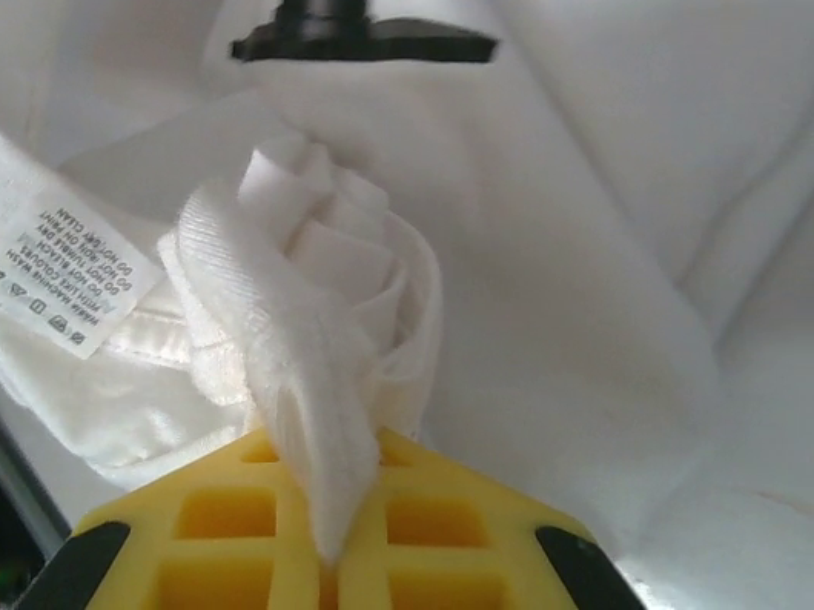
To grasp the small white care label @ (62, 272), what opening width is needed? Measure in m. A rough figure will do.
0.03 m
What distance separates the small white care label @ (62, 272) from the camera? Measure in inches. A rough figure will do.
5 in
